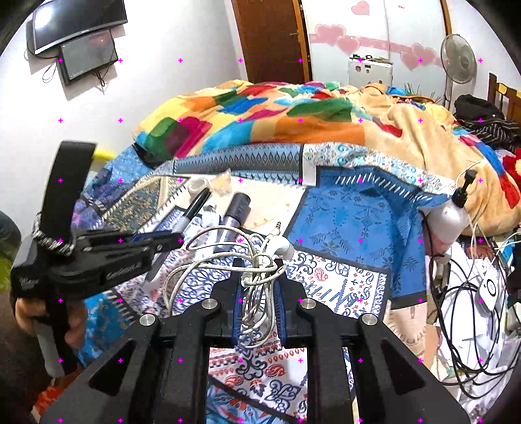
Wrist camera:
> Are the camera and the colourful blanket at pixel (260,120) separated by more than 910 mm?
no
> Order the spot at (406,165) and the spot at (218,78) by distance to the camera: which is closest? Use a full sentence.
From the camera's viewpoint, the closer of the spot at (406,165) and the spot at (218,78) is the spot at (406,165).
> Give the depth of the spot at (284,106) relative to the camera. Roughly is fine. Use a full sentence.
The distance between the lens and the spot at (284,106) is 551 mm.
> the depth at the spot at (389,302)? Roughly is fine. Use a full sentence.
The distance between the lens and the spot at (389,302) is 156 mm.
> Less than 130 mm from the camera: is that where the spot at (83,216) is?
no
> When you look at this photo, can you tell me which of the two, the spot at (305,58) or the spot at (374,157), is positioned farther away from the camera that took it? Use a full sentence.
Of the spot at (305,58) and the spot at (374,157), the more remote from the camera is the spot at (305,58).
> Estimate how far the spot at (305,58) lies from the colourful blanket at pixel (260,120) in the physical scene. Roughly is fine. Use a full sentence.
The distance of the colourful blanket at pixel (260,120) from the spot at (305,58) is about 1683 mm.
